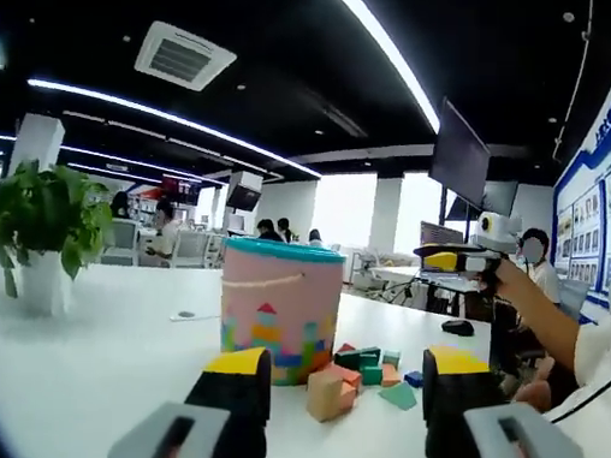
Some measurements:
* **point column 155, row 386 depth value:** 24.5 centimetres
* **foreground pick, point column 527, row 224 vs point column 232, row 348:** point column 232, row 348
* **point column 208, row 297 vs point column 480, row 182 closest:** point column 208, row 297
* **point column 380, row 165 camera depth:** 512.8 centimetres
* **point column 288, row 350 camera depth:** 31.9 centimetres
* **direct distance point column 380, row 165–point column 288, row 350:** 530.2 centimetres
